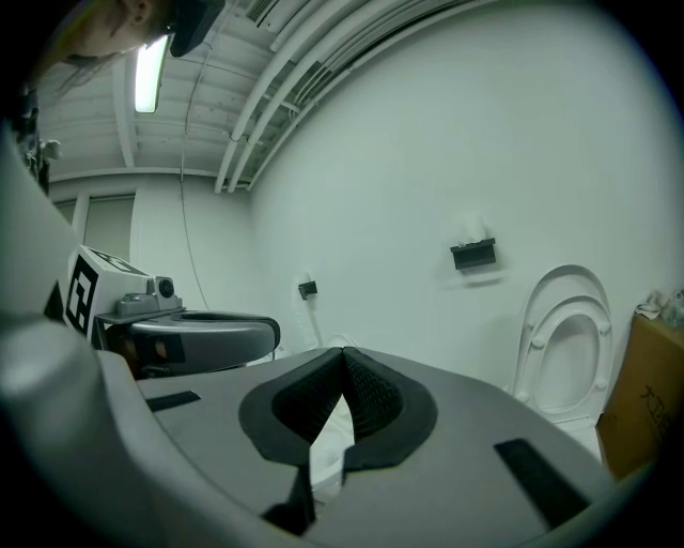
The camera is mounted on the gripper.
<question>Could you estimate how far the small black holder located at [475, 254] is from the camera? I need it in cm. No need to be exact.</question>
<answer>55 centimeters.</answer>
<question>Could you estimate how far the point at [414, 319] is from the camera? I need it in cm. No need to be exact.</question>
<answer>80 centimeters.</answer>
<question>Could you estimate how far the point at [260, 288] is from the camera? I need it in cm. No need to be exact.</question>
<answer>203 centimeters.</answer>
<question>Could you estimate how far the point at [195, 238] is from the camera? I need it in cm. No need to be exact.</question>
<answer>156 centimeters.</answer>
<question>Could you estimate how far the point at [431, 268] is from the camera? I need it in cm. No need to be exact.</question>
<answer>71 centimeters.</answer>
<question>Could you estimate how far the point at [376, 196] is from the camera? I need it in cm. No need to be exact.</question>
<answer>85 centimeters.</answer>
